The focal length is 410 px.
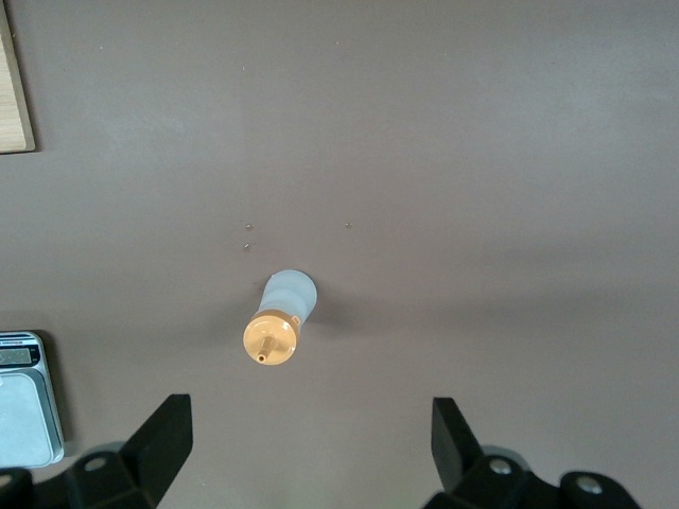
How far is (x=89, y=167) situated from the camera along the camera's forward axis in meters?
0.532

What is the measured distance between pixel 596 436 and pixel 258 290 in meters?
0.537

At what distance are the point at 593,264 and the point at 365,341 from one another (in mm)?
324

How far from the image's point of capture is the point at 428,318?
0.565 m

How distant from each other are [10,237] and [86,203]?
0.398 feet

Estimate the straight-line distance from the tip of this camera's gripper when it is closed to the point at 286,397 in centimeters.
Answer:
46.1

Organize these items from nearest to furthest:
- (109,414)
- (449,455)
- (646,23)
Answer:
(449,455) < (646,23) < (109,414)

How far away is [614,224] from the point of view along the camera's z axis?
53.3 cm

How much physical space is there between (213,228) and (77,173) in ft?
0.626

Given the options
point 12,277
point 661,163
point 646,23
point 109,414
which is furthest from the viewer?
point 109,414

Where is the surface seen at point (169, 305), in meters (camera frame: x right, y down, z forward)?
(-0.241, 0.069, 0.570)

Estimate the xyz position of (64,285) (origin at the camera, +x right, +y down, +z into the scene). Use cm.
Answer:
(-38.8, 4.1, 56.7)

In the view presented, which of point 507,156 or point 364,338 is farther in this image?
point 364,338

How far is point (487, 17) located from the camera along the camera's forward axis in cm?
48.6

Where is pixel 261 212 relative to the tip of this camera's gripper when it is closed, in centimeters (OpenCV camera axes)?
(-9.5, -11.7, 37.6)

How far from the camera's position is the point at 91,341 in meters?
0.584

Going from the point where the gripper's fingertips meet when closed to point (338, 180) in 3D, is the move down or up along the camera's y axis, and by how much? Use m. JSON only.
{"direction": "up", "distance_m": 0.157}

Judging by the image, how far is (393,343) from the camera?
57.4 cm

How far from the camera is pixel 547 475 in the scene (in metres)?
0.614

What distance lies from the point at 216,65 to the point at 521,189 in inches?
16.29

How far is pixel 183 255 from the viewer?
55.4cm

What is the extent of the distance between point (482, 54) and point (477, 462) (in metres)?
0.507

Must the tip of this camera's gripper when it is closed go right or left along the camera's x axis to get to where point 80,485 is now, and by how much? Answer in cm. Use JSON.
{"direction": "left", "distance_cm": 5.2}

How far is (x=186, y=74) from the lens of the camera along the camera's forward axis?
506 millimetres

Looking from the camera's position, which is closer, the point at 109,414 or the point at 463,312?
the point at 463,312

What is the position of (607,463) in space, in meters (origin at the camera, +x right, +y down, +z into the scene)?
(0.396, 0.311, 0.607)

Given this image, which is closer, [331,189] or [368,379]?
[331,189]
